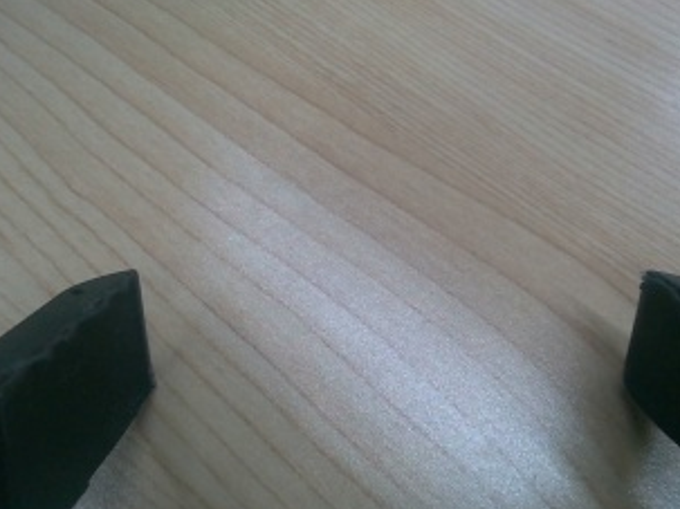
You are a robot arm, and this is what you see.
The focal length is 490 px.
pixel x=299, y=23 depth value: 143 mm
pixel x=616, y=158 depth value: 120 mm
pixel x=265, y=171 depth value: 119 mm
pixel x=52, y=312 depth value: 67 mm
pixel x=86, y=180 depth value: 118 mm
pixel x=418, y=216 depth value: 113 mm
